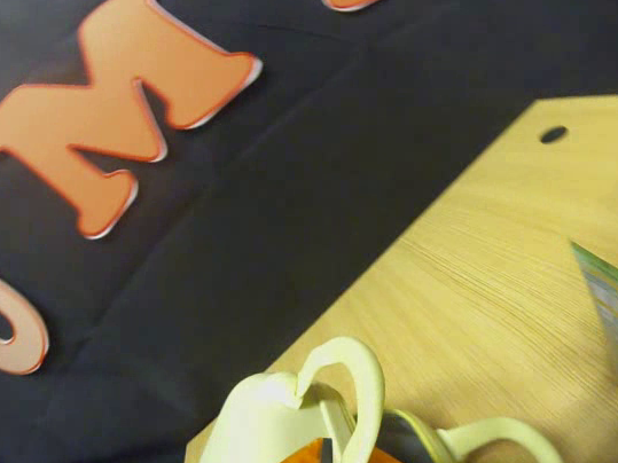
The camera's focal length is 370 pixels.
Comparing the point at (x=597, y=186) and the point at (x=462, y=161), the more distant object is the point at (x=462, y=161).
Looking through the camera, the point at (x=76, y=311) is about 45 cm away.
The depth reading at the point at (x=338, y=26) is 45 cm.
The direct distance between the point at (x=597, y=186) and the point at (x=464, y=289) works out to 22 cm.
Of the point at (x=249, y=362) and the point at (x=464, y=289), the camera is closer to the point at (x=464, y=289).
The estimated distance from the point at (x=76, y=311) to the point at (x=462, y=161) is 66 cm.
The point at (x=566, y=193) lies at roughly 36 cm from the camera.
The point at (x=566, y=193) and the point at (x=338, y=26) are 40 cm apart.
